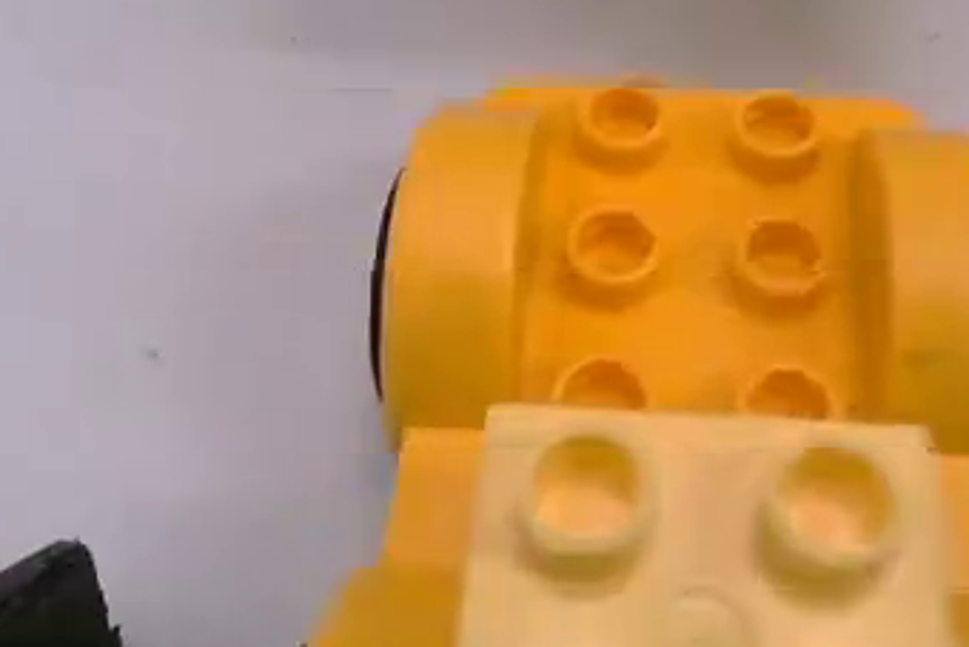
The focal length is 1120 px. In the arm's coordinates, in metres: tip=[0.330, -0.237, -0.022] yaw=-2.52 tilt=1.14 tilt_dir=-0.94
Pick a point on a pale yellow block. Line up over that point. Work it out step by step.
Pale yellow block: pixel (705, 637)
Spot straight below the gripper: (651, 594)
Error right in the picture ≈ 0.004 m
Error up in the picture ≈ -0.010 m
Picture right, in the arm's axes = (cos(yaw), sin(yaw)) = (cos(-2.52), sin(-2.52)) = (-0.813, -0.582)
Picture up, in the arm's axes = (-sin(yaw), cos(yaw)) = (0.582, -0.813)
Move = error right × picture right + error up × picture up = 0.004 × (-0.813, -0.582) + (-0.010) × (0.582, -0.813) = (-0.009, 0.006) m
Target = tip + move = (0.330, -0.237) + (-0.009, 0.006) = (0.321, -0.231) m
Distance to move = √((-0.009)² + 0.006²) = 0.011 m
Lined up already (within 0.02 m)? 0.011 < 0.02, so yes
